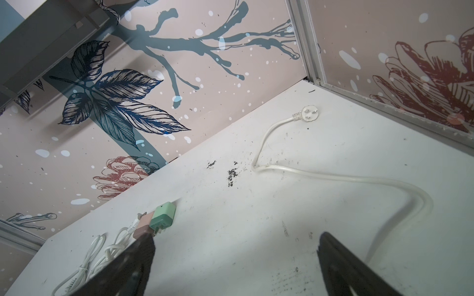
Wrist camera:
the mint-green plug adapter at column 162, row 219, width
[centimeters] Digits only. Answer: 4.4
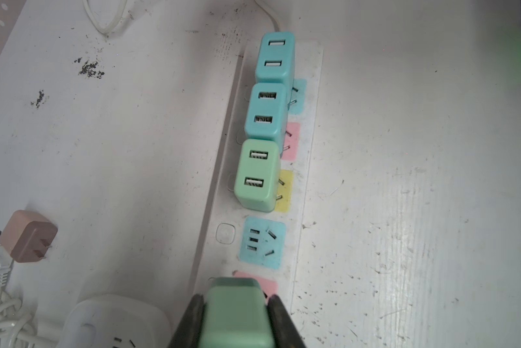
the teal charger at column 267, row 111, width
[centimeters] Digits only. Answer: 2.9
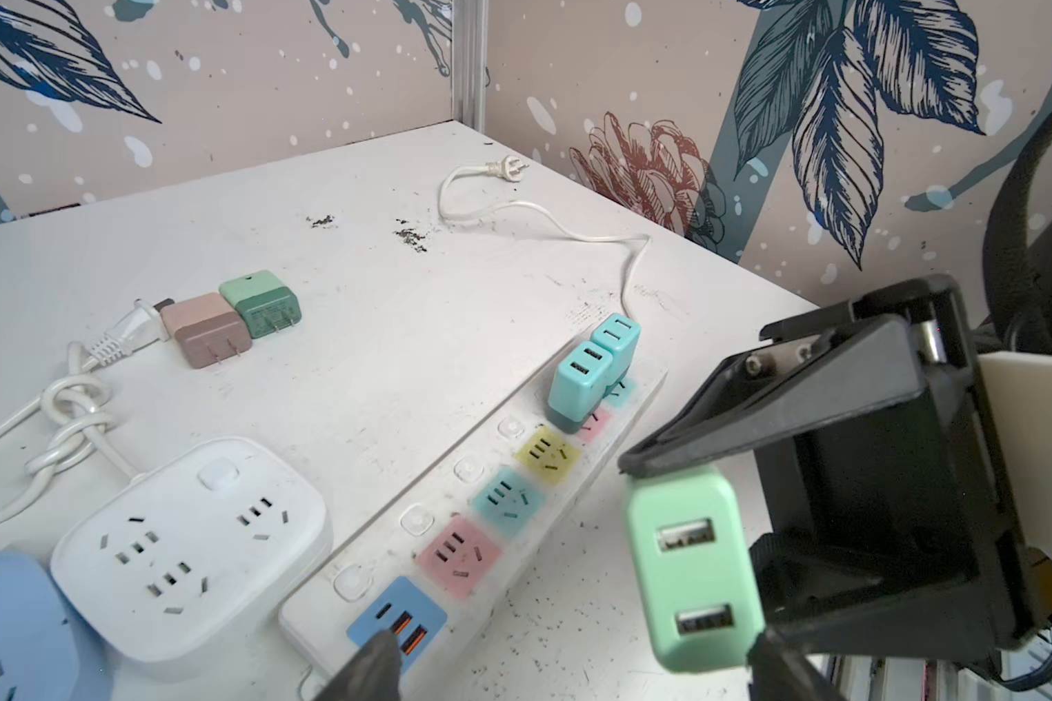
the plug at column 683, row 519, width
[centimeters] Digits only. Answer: 2.5
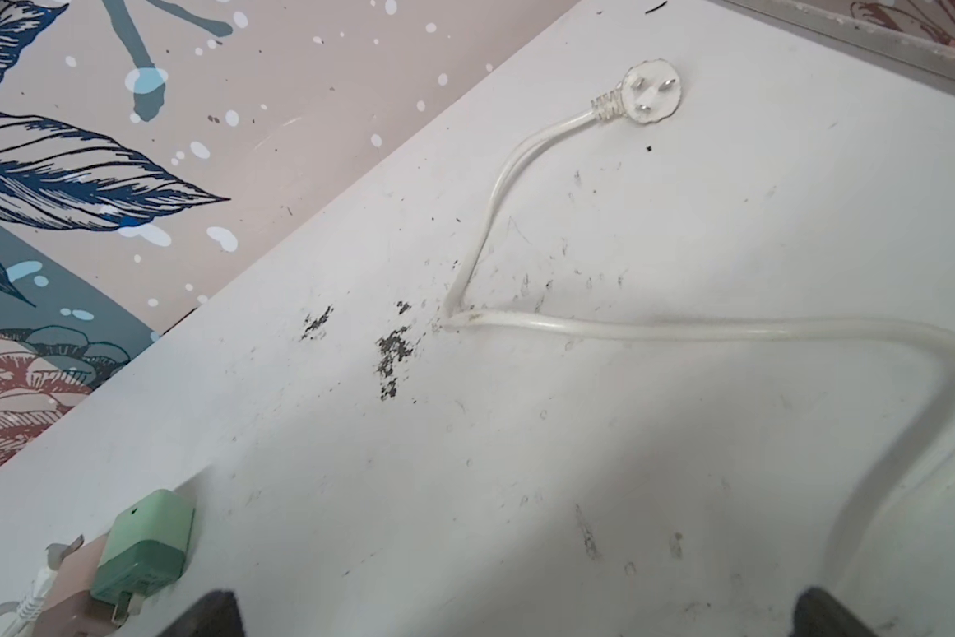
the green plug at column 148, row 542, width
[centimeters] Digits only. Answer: 4.8
